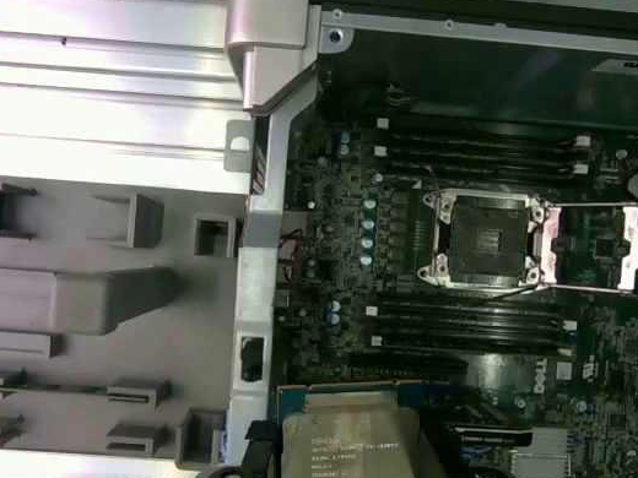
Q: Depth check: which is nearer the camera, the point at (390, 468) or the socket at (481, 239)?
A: point at (390, 468)
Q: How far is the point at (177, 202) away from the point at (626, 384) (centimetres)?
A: 37.6
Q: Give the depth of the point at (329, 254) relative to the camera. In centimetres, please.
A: 36.6
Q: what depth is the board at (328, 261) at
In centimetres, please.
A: 36.6
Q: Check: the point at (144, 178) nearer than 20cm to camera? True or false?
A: false
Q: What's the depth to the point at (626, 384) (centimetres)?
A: 37.0
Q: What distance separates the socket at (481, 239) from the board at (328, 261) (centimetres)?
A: 11.7
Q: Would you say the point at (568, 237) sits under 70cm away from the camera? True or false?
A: true
